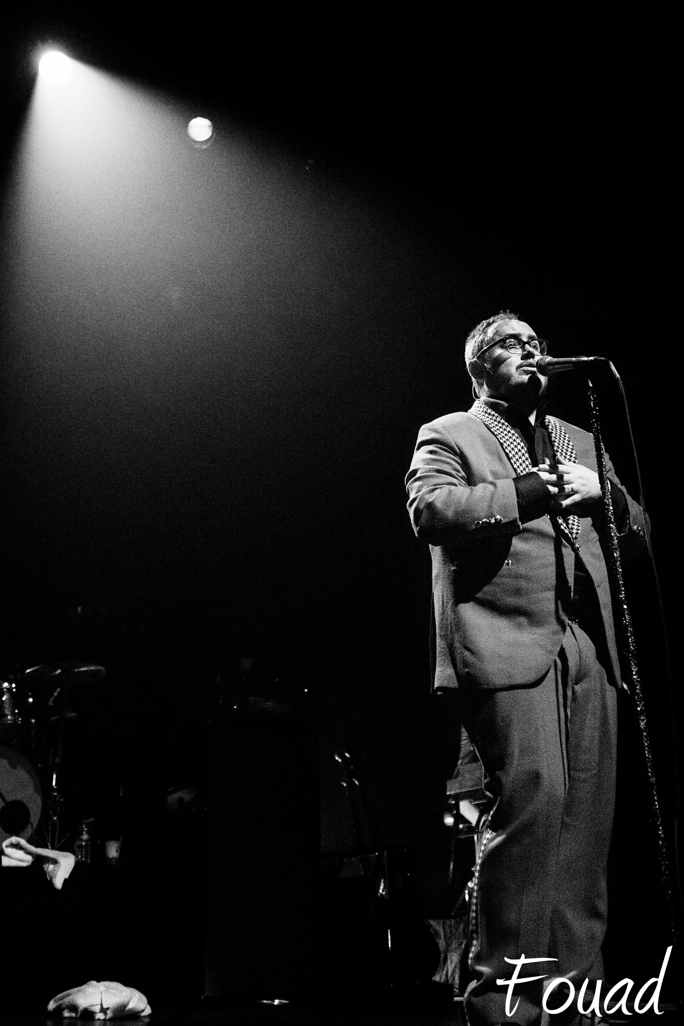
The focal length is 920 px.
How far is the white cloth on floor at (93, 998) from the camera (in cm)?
278.7
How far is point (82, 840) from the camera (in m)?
3.889
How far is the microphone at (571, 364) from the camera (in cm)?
210.5
